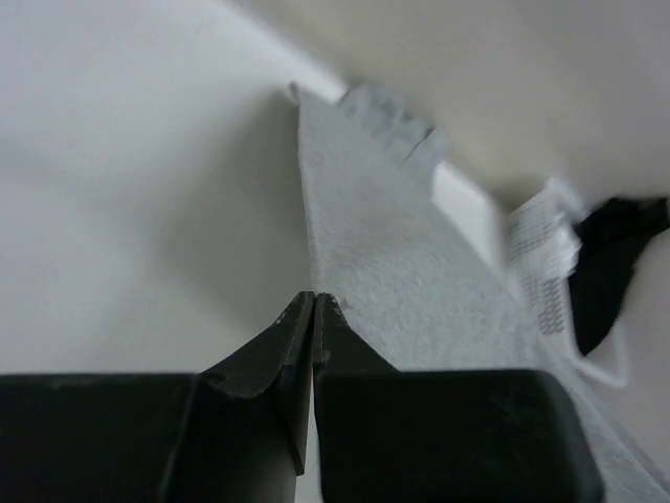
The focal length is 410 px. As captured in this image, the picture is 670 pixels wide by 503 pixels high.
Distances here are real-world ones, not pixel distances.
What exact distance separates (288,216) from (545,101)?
0.44 m

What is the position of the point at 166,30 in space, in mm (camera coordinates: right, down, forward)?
(-168, -238, 424)

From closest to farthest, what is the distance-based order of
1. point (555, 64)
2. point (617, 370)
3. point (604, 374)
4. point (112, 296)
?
point (112, 296) → point (555, 64) → point (604, 374) → point (617, 370)

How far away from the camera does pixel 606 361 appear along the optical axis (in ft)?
2.53

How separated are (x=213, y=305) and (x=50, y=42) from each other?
266mm

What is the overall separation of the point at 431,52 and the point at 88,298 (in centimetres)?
51.5

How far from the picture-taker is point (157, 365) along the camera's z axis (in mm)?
335

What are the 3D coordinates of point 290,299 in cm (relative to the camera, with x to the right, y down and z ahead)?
(-3.9, 4.4, 43.5)

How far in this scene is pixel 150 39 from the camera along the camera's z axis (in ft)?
1.34

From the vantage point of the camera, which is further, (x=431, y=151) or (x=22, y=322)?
(x=431, y=151)

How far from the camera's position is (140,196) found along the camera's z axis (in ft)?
1.19

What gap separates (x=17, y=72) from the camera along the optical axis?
0.33 m

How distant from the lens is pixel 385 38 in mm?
546

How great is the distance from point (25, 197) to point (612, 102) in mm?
731

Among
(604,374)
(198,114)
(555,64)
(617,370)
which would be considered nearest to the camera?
(198,114)

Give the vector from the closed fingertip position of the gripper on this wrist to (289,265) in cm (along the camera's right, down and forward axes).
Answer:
(-3.6, -0.8, 29.6)

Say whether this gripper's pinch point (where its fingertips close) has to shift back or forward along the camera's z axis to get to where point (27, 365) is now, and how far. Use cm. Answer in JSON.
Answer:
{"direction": "forward", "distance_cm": 13.2}

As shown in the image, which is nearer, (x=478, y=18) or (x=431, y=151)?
(x=478, y=18)

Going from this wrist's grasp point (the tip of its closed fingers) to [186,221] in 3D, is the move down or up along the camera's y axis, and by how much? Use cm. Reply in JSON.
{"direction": "up", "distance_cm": 5.0}

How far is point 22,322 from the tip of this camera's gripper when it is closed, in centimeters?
25.3

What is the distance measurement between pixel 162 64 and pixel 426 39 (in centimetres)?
34.0

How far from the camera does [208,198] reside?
0.41 metres

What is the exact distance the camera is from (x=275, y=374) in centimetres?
7.6

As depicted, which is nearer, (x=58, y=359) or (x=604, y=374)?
(x=58, y=359)

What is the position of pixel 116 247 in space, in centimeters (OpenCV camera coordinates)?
(-17.6, -0.8, 33.8)

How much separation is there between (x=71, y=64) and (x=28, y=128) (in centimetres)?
7.6

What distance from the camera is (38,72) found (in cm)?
33.5
